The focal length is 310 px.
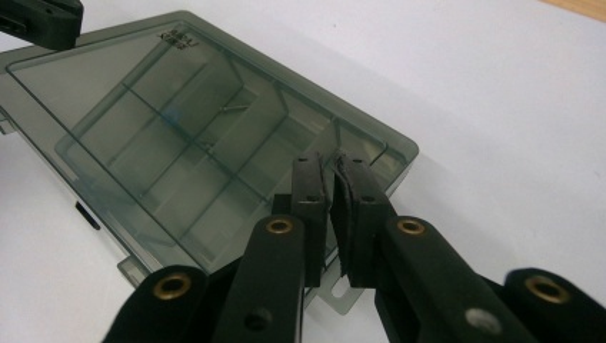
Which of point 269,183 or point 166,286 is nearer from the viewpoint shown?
point 166,286

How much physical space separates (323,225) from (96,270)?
0.210 metres

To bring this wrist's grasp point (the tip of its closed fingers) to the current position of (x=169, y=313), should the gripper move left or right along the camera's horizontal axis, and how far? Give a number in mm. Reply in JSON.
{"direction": "left", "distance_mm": 31}

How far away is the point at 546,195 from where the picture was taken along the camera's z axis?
189mm

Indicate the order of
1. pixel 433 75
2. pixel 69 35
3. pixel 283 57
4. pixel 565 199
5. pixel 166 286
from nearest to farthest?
1. pixel 166 286
2. pixel 69 35
3. pixel 565 199
4. pixel 433 75
5. pixel 283 57

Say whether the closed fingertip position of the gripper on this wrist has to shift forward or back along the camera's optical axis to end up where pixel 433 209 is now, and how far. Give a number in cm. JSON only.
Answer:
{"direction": "forward", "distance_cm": 8.4}

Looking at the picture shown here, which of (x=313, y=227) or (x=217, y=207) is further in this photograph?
(x=217, y=207)

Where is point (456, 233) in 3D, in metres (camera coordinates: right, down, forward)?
(0.094, 0.038, 0.189)

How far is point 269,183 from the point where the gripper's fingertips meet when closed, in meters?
0.111

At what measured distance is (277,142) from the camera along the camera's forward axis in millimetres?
229

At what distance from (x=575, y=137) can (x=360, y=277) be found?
7.97 inches

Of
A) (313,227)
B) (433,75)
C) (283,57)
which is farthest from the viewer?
(283,57)

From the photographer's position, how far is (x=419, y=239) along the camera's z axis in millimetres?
68

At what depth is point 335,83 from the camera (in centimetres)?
24.2

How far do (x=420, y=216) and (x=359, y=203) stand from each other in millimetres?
132

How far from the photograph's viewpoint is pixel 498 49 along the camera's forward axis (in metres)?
0.229

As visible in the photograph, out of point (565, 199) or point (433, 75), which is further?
point (433, 75)

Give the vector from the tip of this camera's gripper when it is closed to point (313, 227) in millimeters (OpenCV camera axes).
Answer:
(-6, 8, -31)

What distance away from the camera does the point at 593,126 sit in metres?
0.199

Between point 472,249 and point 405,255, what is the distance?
0.486 ft

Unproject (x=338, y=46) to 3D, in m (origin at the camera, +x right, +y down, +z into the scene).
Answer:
(0.029, -0.102, 0.254)

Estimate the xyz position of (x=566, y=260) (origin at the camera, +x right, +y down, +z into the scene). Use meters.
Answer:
(0.150, 0.051, 0.175)

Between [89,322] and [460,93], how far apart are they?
300mm

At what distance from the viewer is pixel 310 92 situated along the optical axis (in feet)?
0.628

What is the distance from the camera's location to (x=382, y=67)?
0.240m

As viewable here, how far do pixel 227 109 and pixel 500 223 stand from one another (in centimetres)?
20.6

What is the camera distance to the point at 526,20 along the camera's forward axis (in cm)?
23.3
